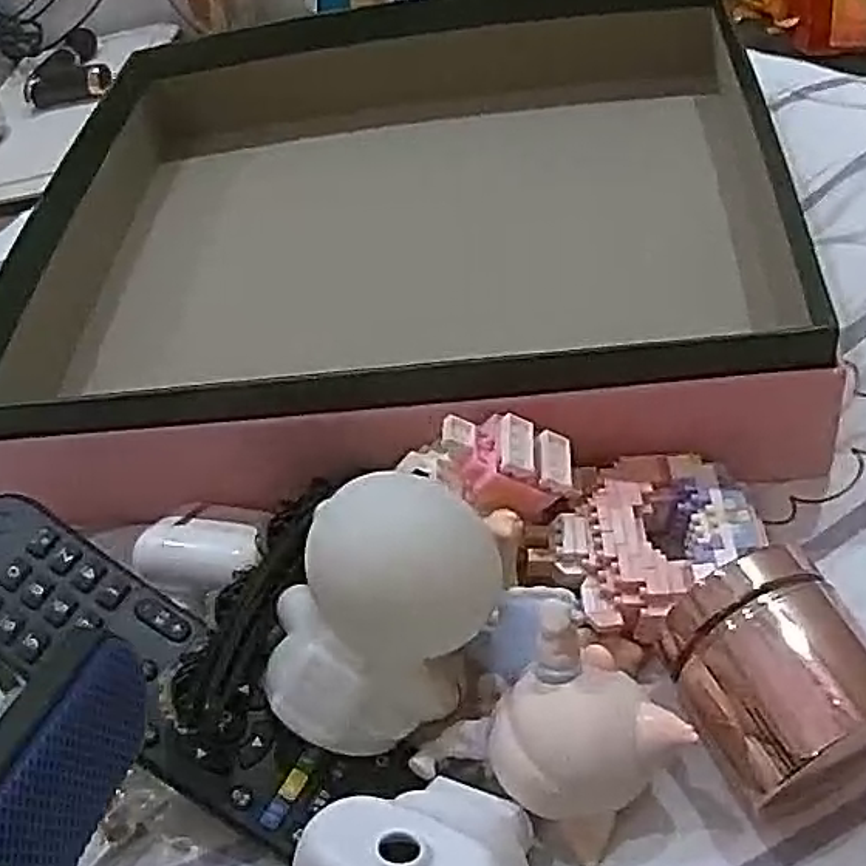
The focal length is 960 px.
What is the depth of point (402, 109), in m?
0.437
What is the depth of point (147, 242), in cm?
39.8
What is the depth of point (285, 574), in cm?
24.2
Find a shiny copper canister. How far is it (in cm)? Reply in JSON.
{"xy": [783, 681], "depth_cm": 19.6}
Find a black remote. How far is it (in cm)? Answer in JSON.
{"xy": [17, 577], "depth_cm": 22.8}
